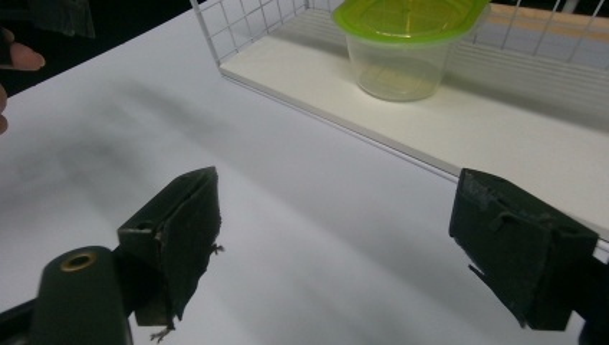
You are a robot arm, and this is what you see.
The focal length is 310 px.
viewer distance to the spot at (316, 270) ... 7.5 in
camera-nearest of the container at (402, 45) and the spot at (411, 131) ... the container at (402, 45)
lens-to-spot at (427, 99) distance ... 10.1 in
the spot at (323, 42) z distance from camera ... 13.4 in
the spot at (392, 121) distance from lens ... 9.7 in
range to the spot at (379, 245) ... 7.7 in
